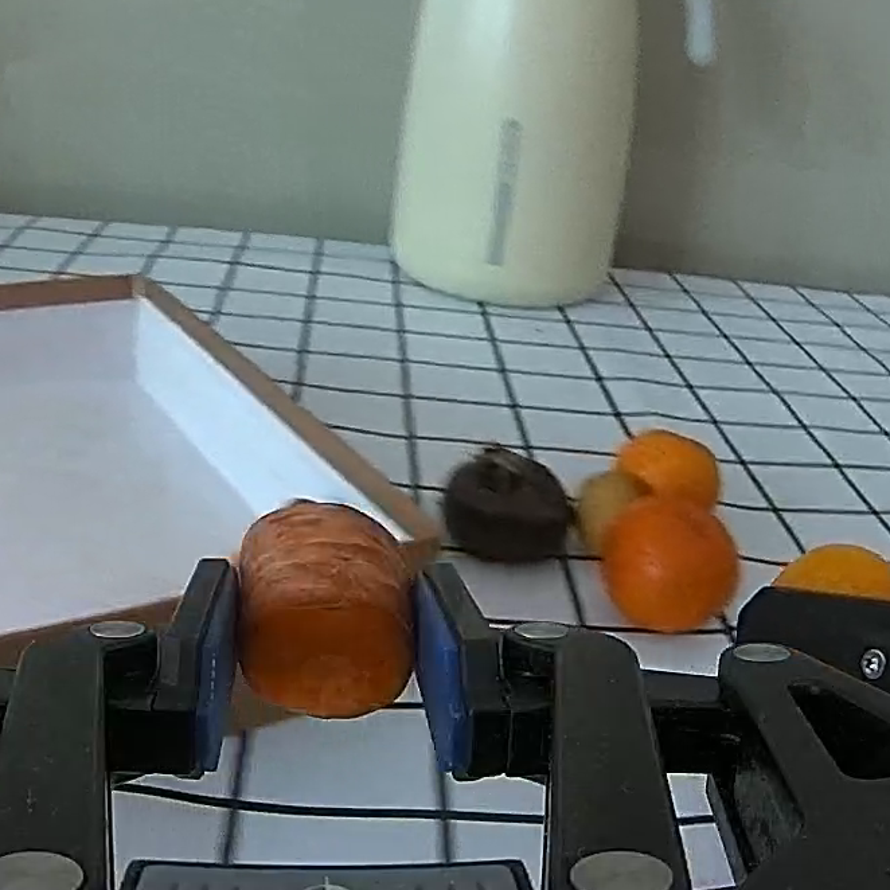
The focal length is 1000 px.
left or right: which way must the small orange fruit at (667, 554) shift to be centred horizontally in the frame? left
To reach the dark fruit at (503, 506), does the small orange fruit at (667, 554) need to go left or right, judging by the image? left
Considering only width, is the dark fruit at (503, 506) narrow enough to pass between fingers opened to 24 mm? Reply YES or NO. NO
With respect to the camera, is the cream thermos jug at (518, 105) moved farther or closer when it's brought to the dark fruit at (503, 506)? closer
